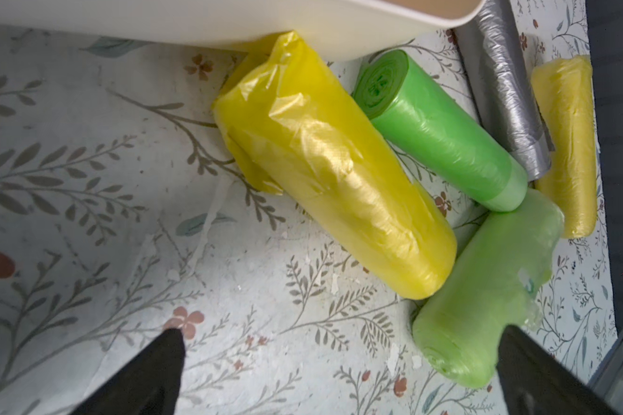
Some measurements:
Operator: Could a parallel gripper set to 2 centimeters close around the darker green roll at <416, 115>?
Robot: No.
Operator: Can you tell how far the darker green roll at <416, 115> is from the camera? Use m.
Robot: ~0.167 meters.
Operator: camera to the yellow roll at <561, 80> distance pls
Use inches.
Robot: ~11.6 inches.
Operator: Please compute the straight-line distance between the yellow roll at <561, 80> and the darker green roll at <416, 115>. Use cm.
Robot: ~21.4 centimeters.
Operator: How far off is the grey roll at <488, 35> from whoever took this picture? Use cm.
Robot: ~22.5 centimeters.
